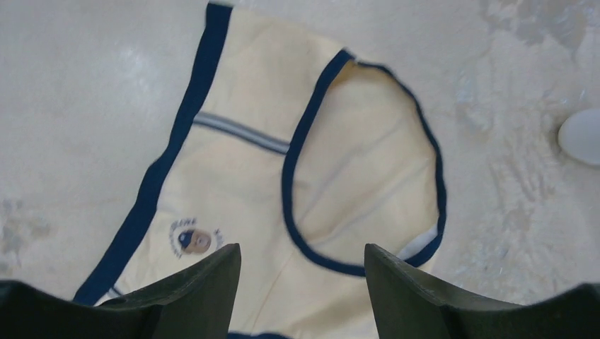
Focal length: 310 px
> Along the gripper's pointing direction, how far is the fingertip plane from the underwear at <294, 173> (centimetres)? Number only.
7.1
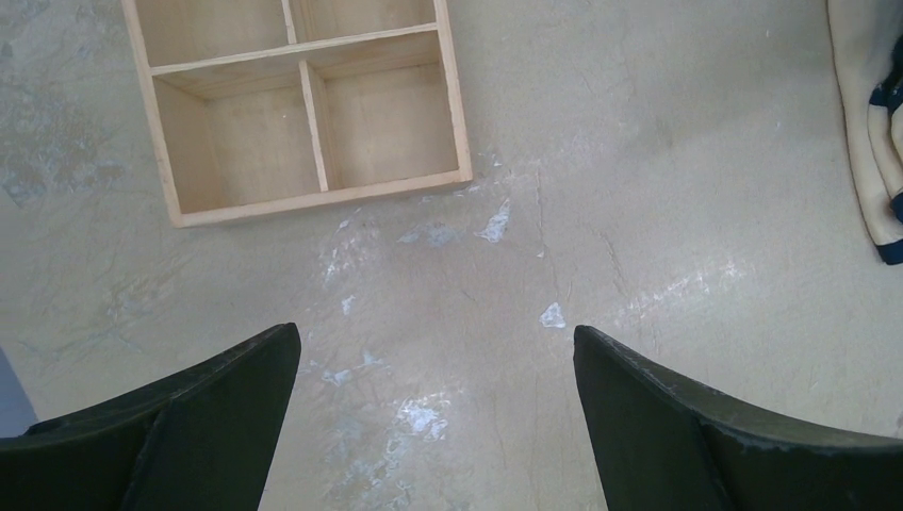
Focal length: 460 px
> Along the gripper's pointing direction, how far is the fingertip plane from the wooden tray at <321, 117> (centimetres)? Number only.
15.3
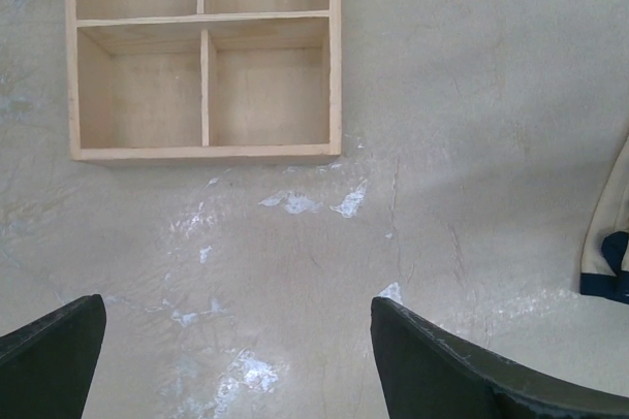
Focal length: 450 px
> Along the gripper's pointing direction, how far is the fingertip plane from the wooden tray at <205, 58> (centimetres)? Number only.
17.4
